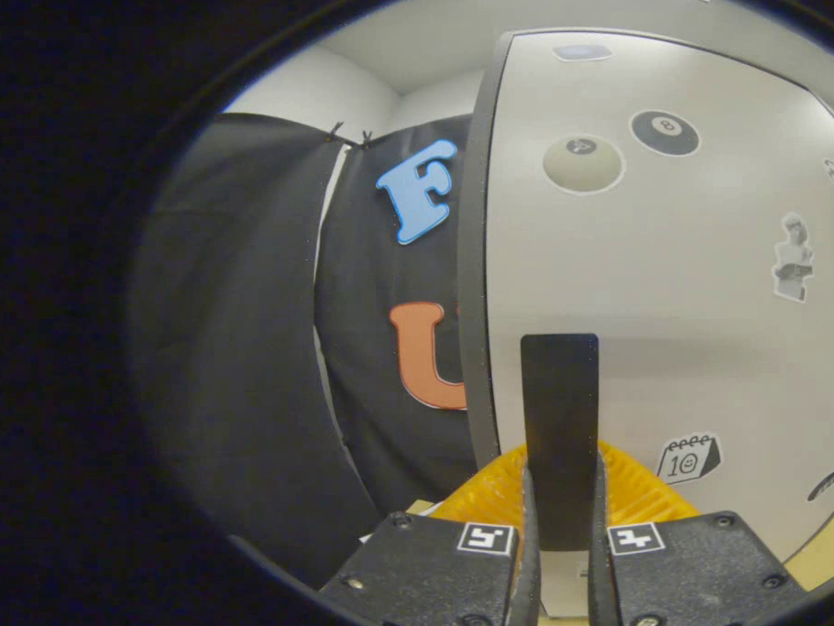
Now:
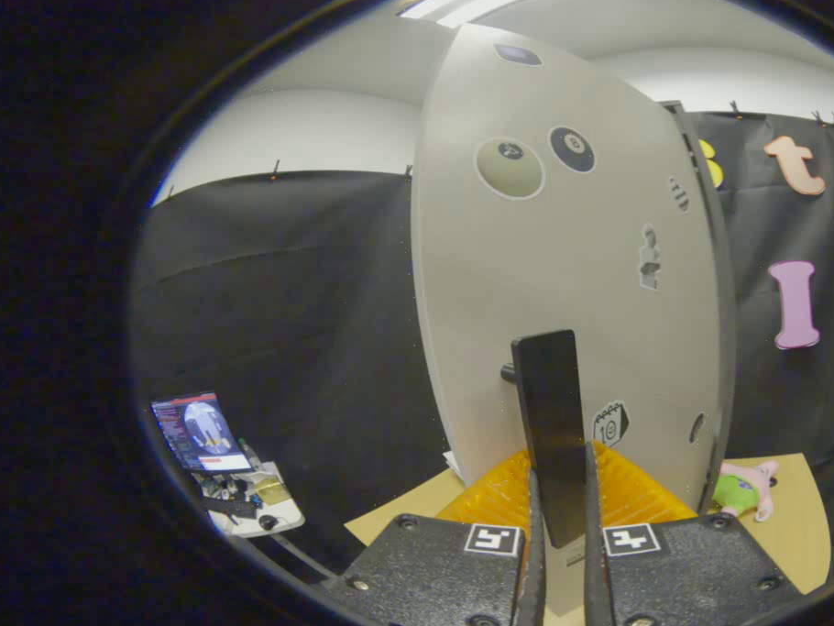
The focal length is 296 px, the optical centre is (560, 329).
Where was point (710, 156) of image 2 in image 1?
hidden
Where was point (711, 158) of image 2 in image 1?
hidden
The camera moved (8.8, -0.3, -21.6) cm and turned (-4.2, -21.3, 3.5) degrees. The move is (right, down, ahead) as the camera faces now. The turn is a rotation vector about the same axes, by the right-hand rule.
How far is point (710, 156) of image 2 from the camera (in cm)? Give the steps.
Match in image 1: hidden, so can't triangulate
Depth ≈ 69.7 cm
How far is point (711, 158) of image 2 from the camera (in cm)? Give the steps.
Match in image 1: hidden, so can't triangulate
Depth ≈ 69.9 cm
